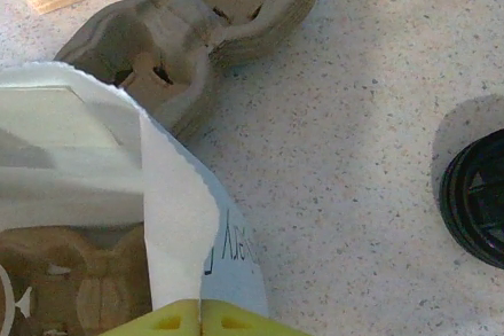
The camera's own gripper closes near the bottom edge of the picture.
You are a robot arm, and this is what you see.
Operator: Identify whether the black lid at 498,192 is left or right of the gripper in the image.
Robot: I'd say right.
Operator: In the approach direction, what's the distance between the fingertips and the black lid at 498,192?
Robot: Close to 179 mm.
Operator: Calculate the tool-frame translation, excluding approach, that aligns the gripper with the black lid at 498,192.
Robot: Go 194 mm to the right and 75 mm down.
